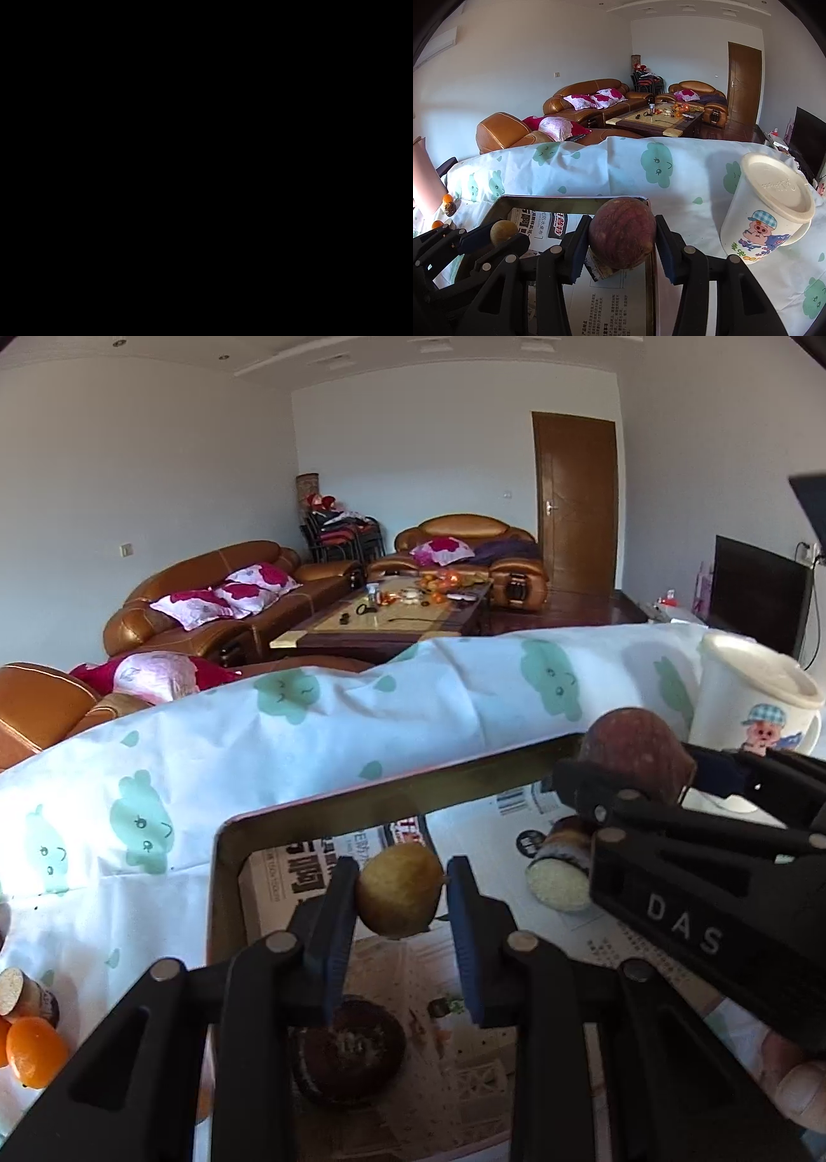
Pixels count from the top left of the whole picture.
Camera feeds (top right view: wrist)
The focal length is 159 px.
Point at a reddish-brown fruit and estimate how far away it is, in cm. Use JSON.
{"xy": [622, 232], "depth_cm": 8.4}
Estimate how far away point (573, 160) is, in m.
0.217
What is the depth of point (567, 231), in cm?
17.7
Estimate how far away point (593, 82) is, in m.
2.640
